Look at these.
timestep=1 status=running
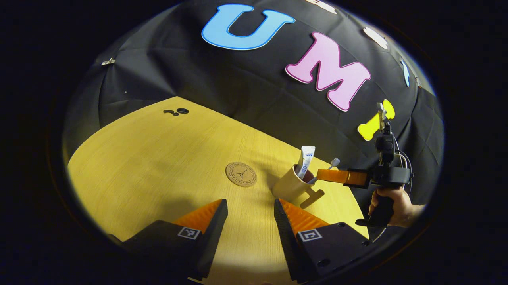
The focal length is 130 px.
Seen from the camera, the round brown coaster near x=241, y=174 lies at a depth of 32 centimetres.
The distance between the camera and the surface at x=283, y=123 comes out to 57 centimetres.
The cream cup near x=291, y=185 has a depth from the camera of 27 centimetres.
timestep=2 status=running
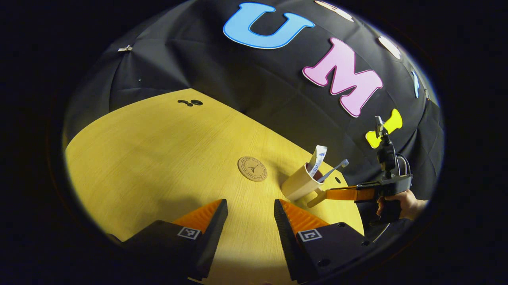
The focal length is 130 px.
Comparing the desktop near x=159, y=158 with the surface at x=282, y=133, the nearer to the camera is the desktop near x=159, y=158.
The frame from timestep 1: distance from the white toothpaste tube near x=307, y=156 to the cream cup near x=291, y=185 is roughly 9 centimetres
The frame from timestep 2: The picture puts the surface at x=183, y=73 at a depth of 47 centimetres.
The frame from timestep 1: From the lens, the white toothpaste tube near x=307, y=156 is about 30 centimetres away.
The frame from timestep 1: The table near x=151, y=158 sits 22 centimetres from the camera.
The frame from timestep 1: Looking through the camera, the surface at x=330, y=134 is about 57 centimetres away.
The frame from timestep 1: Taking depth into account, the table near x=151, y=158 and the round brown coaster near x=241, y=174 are 23 centimetres apart.
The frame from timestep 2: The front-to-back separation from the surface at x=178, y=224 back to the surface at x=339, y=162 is 58 centimetres.
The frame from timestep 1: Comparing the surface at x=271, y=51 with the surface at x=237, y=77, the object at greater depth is the surface at x=237, y=77.
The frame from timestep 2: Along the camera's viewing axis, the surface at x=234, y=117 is 53 centimetres out.
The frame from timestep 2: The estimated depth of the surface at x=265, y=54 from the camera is 38 centimetres.
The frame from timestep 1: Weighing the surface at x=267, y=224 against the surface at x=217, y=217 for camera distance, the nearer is the surface at x=217, y=217.
